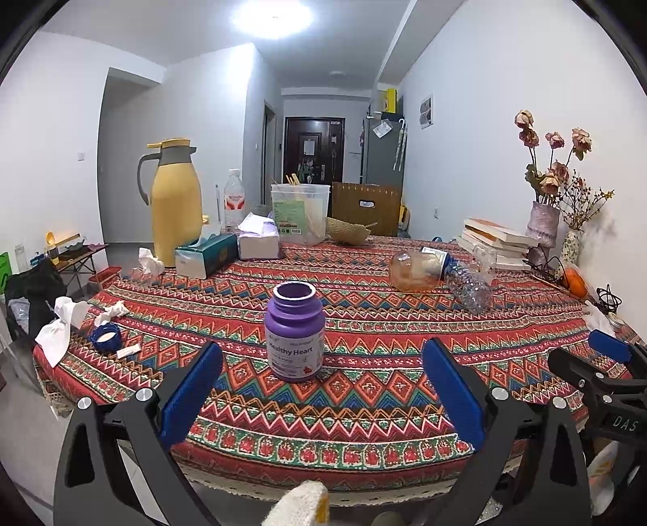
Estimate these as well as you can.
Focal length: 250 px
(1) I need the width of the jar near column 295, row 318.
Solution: 5.8 cm
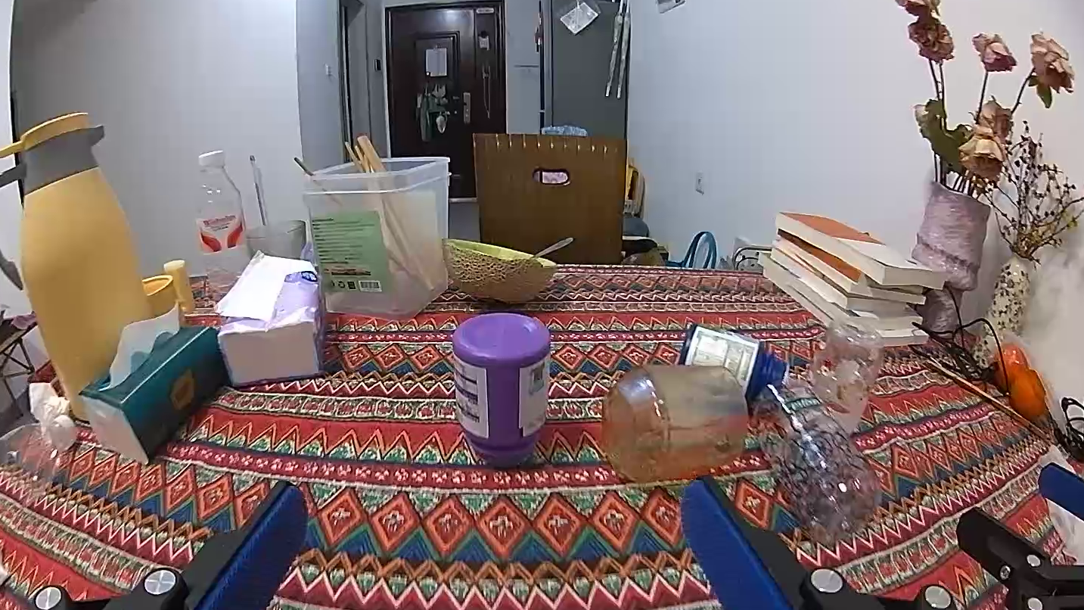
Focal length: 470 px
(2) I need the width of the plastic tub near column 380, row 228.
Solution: 16.1 cm
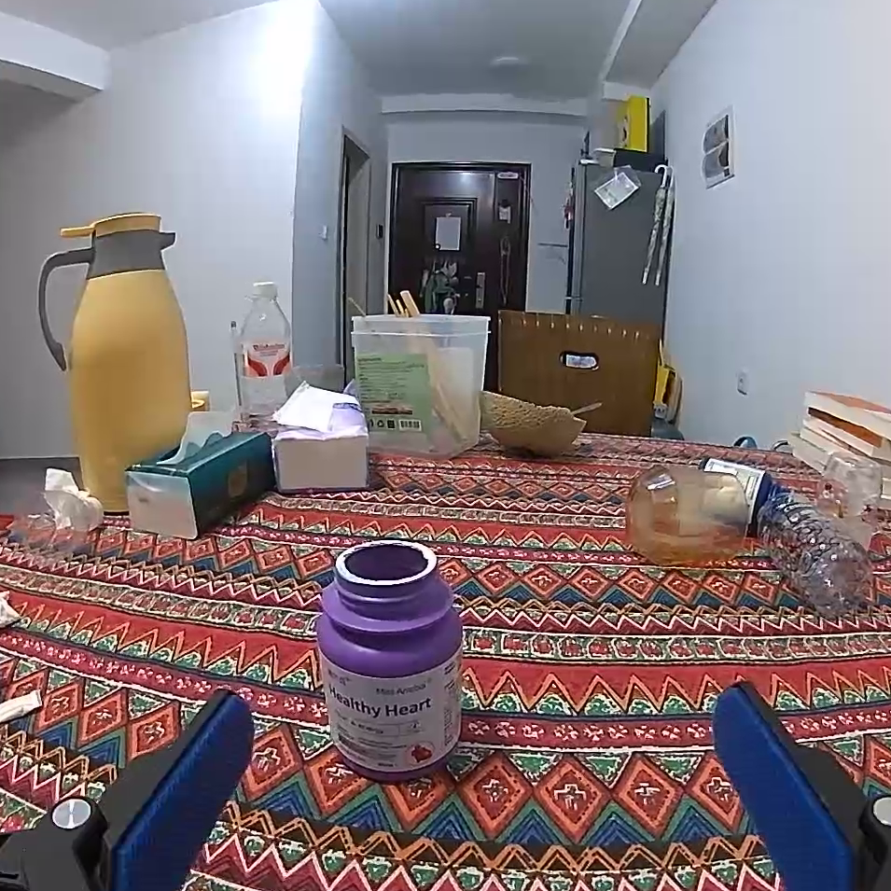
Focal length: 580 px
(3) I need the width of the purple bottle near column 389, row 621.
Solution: 5.6 cm
